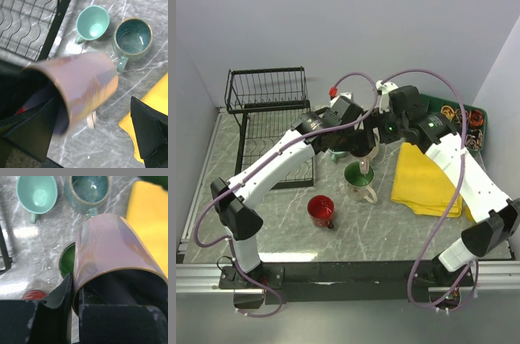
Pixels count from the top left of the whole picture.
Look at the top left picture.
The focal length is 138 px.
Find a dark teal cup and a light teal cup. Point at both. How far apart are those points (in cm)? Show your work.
Dark teal cup: at (132, 35), depth ≈ 40.0 cm
Light teal cup: at (92, 22), depth ≈ 41.2 cm
Gap across the image ≈ 12.5 cm
Depth gap = 41.2 - 40.0 = 1.2 cm
Distance = √(gap across the image² + depth gap²) = √(12.5² + 1.2²) = 12.6 cm
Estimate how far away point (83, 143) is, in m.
0.435
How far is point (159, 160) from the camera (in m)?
0.077
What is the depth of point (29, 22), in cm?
45.2
